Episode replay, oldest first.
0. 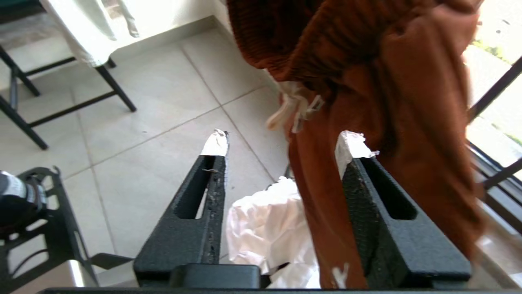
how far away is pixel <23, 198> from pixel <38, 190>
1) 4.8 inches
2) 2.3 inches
2) 2.3 inches
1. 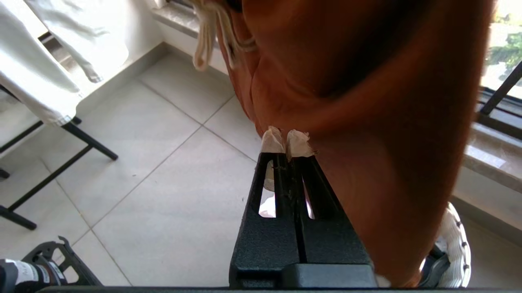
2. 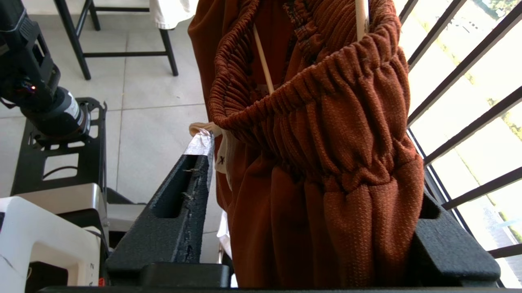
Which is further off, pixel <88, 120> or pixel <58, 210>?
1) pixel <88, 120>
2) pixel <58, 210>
1) pixel <88, 120>
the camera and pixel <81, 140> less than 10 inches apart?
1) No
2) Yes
1) No
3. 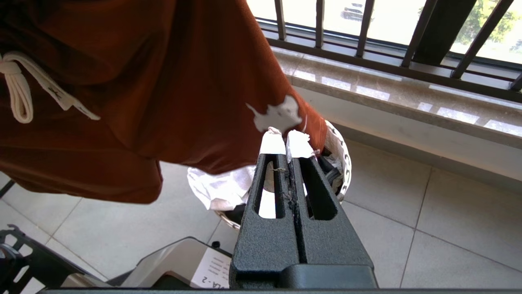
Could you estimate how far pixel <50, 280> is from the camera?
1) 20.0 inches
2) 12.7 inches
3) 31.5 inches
1) 20.0 inches
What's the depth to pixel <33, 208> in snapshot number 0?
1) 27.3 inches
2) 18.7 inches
2) 18.7 inches
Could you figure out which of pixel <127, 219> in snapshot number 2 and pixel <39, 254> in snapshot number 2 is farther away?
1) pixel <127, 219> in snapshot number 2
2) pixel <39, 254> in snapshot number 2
1) pixel <127, 219> in snapshot number 2
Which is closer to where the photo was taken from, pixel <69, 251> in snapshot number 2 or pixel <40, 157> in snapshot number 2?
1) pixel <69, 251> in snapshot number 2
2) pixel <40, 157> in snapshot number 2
1) pixel <69, 251> in snapshot number 2
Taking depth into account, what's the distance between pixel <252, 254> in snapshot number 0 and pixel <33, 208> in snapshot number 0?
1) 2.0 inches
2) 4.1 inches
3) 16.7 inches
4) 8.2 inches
3) 16.7 inches
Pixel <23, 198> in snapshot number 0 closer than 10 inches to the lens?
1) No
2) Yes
1) No
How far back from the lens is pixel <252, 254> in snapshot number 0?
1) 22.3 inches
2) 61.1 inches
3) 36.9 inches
1) 22.3 inches
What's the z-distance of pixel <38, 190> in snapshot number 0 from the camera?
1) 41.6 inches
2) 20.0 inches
2) 20.0 inches
